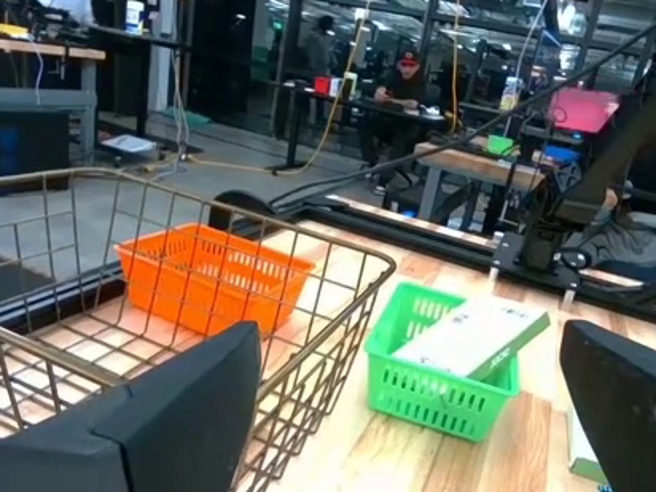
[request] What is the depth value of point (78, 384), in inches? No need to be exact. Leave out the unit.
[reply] 15
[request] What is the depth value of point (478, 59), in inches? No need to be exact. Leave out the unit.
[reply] 131
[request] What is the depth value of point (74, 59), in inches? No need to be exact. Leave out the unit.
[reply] 126
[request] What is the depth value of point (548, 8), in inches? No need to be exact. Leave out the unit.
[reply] 128
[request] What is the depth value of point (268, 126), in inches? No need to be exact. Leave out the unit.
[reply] 172
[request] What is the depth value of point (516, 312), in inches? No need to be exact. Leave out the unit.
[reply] 16
